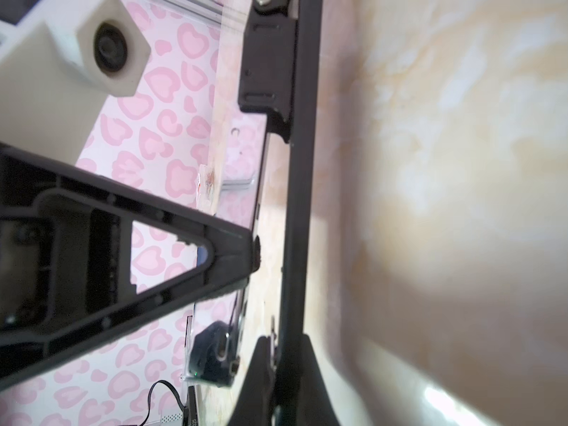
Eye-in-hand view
greater camera distance (pixel column 265, row 402, pixel column 213, row 66)	pixel column 213, row 66
greater camera distance (pixel column 183, row 169, pixel column 63, row 226)	pixel column 183, row 169
greater camera distance (pixel column 97, row 186, pixel column 355, row 66)	pixel column 355, row 66
pixel column 386, row 129 depth (from camera) (millimetres)	87
true distance pixel column 386, row 129 to pixel column 97, row 186 (millimetres)	102
distance from pixel column 355, row 66 to pixel column 63, row 226 (millimetres)	125
